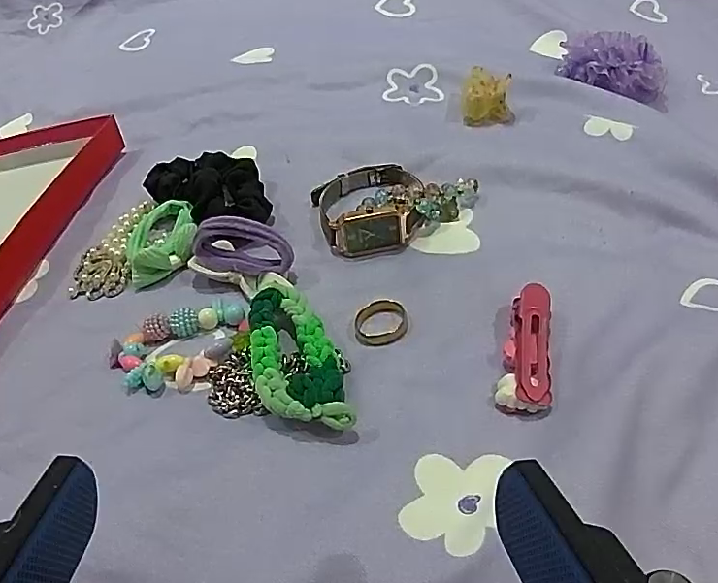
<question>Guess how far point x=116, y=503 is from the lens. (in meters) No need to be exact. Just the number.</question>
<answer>0.20</answer>
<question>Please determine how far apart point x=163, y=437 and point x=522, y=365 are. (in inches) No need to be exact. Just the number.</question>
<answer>6</answer>
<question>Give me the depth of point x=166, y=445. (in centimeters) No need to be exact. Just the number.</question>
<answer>22</answer>
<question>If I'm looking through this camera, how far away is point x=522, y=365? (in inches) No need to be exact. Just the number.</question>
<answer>9</answer>
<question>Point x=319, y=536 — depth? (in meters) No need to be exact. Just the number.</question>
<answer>0.18</answer>
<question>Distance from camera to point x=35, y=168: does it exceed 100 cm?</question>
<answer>No</answer>
